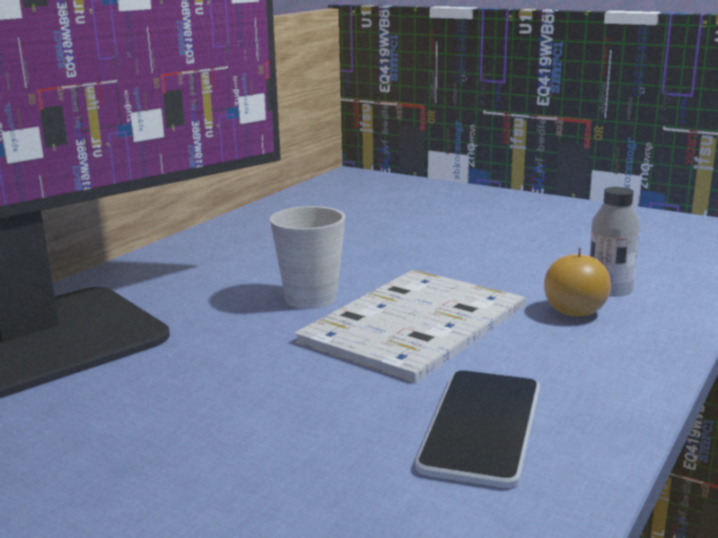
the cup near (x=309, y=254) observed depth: 87.0 cm
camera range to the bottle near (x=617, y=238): 89.3 cm
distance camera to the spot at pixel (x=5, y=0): 72.7 cm
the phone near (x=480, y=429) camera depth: 65.8 cm
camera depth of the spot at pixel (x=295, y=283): 88.9 cm
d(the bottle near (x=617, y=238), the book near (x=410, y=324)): 24.1 cm
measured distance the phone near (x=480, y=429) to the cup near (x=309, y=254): 29.1 cm
